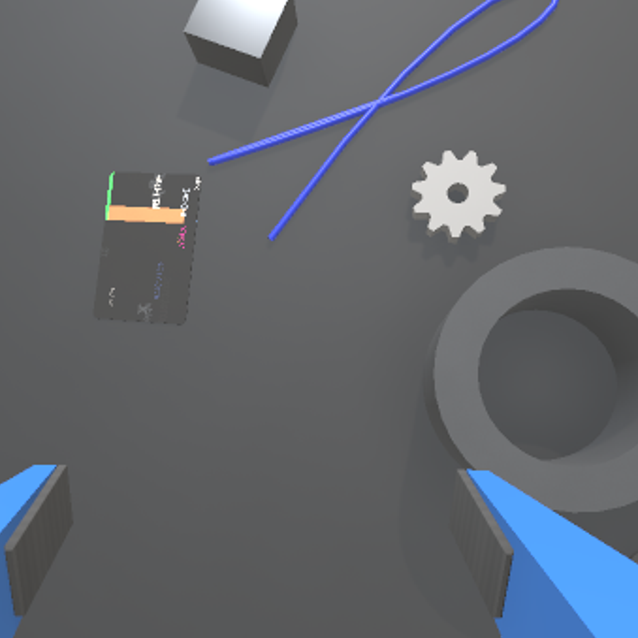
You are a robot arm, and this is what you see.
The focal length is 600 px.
### Estimate depth: the card near (147, 247).
A. 153 mm B. 335 mm C. 226 mm D. 497 mm
B.

### Tell me if the tool tip is pointed at the card near (147, 247) with no more than 40 mm of miss.
A. Yes B. No
B.

### Does the block near (241, 32) lie closer than 500 mm to the tips of the claw?
A. Yes B. No
A.

### Measure the sideways offset of the point at (629, 14) from the jaws.
A. left by 194 mm B. right by 194 mm
B.

